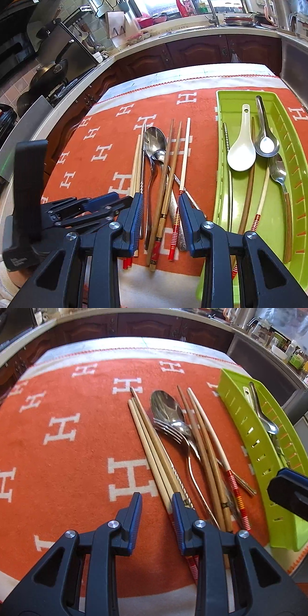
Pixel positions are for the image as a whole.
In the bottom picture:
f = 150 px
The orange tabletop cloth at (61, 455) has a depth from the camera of 139 mm.
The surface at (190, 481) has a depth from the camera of 146 mm.
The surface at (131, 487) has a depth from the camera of 136 mm.
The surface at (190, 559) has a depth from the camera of 107 mm.
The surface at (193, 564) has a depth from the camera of 105 mm.
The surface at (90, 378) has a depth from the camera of 205 mm.
